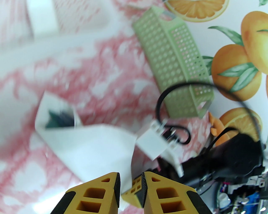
the dark teal utensils at column 55, row 122 distance (gripper tips): 5.1 inches
